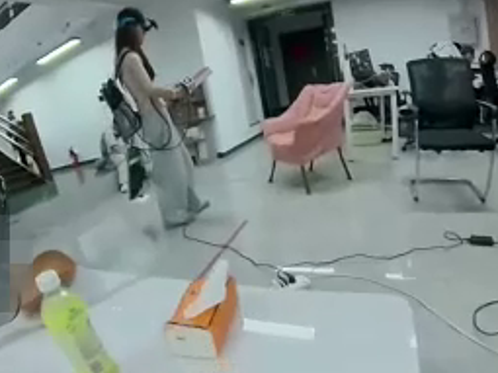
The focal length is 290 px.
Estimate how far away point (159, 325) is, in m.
0.567
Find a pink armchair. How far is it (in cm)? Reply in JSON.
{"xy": [309, 129], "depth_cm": 216.7}
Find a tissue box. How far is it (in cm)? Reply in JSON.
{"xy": [202, 334], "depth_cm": 43.9}
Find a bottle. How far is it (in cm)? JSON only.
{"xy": [67, 317], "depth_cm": 36.4}
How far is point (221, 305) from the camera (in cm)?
48.7
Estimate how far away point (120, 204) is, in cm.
326.0
